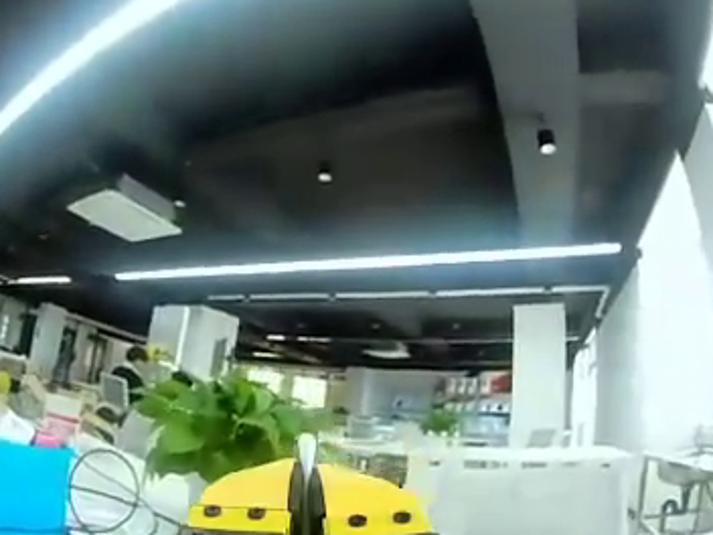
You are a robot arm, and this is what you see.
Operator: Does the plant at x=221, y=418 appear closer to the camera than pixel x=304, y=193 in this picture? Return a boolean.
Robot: True
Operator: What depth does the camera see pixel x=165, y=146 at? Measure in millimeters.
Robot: About 2962 mm from the camera.
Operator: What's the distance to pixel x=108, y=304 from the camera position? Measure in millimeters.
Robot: I'd estimate 4890 mm.
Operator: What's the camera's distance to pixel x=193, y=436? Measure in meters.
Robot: Estimated at 0.589 m.
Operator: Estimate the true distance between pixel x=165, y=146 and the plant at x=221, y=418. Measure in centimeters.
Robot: About 289.8 cm.
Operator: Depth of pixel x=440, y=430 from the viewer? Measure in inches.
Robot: 140.8 in.
